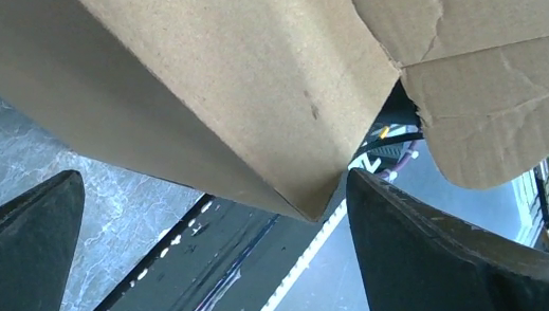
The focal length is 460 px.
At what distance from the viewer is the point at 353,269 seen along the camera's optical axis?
1.613 feet

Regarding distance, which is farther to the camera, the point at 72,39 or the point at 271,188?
the point at 271,188

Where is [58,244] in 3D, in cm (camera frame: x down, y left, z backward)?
(2.5, 5.9, -12.0)

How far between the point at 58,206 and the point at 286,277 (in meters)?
0.317

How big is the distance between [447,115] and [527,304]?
0.356 ft

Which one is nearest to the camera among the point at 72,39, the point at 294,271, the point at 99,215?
the point at 72,39

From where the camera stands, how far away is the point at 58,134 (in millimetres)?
241

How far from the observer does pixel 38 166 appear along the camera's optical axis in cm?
25.0

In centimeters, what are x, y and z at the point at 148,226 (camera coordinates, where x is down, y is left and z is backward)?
(4.9, 8.7, -31.0)

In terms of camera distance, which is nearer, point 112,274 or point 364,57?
point 364,57

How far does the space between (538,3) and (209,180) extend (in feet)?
0.369

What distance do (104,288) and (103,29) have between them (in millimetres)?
241

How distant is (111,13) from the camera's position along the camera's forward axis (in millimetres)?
90

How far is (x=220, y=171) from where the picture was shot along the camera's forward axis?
0.142m

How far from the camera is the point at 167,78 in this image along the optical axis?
0.334 ft

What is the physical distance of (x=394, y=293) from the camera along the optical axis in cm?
11.4

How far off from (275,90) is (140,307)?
0.242 m

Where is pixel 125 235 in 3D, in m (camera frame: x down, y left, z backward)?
(0.053, 0.099, -0.297)

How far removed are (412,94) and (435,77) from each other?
0.034 feet

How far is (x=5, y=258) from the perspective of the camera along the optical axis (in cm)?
8.9

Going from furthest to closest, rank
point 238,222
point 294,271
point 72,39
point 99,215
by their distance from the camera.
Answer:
point 294,271 → point 238,222 → point 99,215 → point 72,39

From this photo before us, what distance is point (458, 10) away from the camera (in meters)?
0.141

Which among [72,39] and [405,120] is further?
[405,120]
